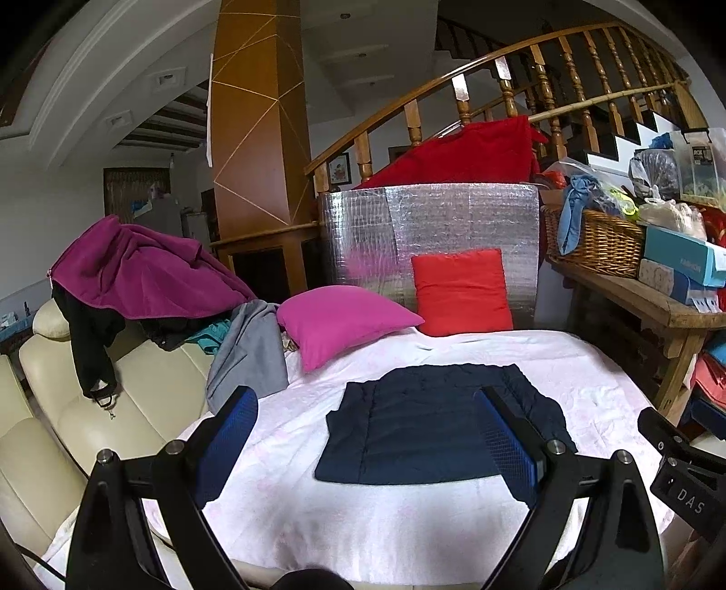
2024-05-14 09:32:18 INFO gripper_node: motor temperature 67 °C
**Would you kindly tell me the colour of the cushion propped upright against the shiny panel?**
Red

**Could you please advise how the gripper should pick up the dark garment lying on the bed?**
Pinch an edge and lift gently

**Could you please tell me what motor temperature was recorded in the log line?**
The recorded motor temperature was 67 °C.

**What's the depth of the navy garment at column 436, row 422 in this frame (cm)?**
I'd estimate 50.7cm.

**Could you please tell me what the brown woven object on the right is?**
A wicker basket

